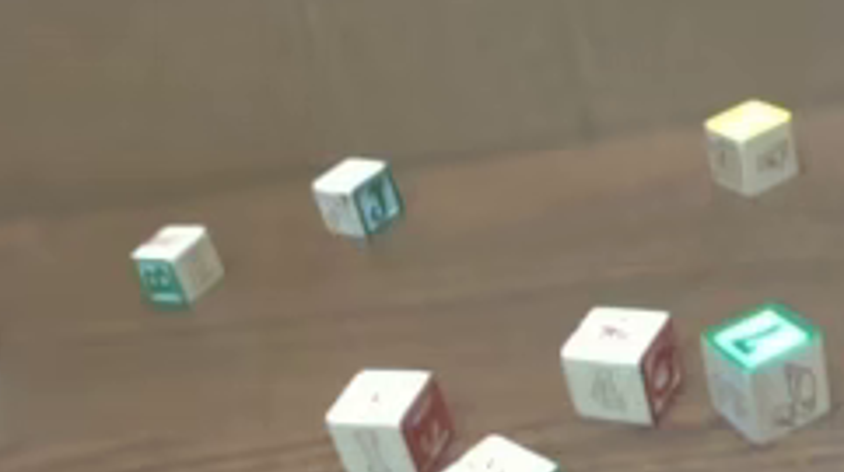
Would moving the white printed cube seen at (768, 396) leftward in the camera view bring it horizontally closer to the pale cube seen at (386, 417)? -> Yes.
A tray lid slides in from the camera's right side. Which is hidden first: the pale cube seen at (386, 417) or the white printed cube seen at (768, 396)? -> The white printed cube.
